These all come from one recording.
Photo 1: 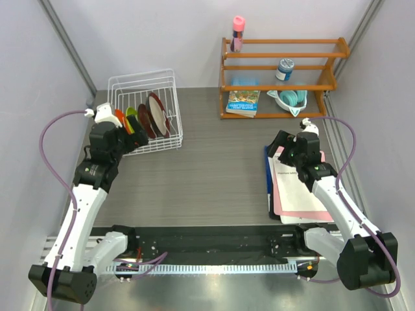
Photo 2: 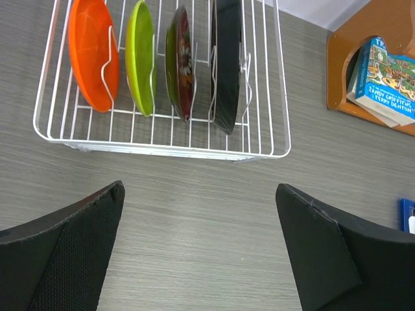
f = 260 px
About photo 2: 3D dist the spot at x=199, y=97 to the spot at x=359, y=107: 336mm.
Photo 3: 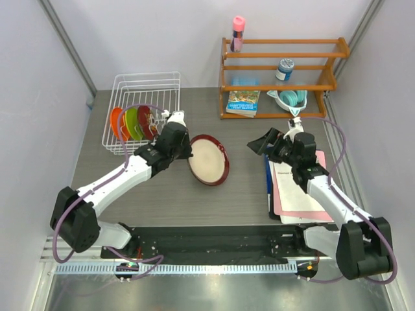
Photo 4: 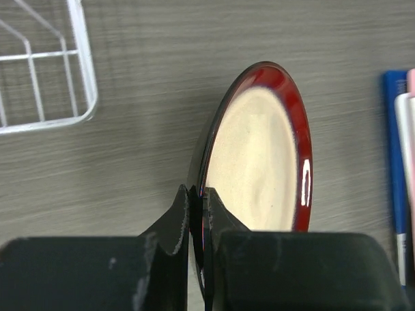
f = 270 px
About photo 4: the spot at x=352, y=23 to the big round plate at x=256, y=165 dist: 281mm.
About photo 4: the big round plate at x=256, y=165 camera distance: 210mm.
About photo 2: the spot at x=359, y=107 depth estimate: 523mm.
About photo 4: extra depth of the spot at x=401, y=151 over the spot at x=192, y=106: 63mm.
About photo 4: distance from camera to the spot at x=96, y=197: 270mm.
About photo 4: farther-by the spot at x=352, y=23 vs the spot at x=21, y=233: 105mm.
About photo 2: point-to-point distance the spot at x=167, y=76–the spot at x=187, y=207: 201mm.
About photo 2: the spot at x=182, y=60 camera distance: 293mm.
